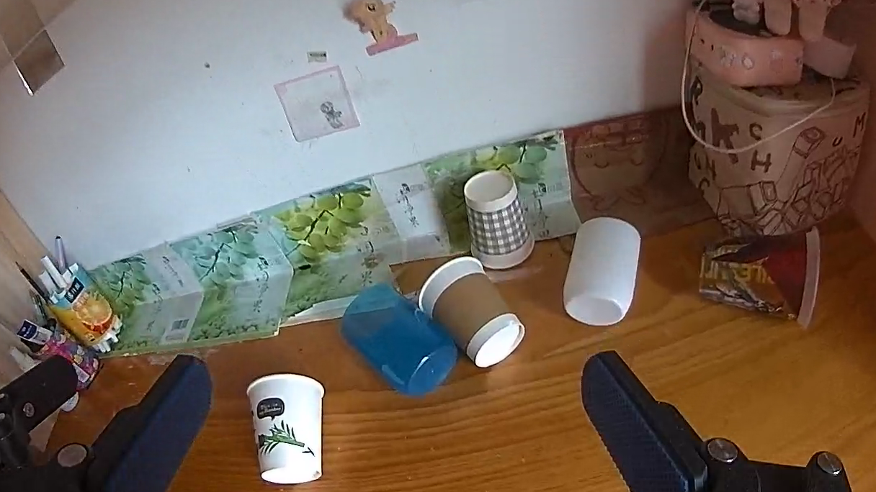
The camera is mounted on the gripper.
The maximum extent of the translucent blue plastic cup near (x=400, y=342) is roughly 11 cm.
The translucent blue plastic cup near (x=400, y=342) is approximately 7 cm in width.
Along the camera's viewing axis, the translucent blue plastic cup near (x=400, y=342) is 37 cm out.
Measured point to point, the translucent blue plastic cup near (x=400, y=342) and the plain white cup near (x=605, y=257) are 19 cm apart.
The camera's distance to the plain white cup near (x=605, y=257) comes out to 36 cm.
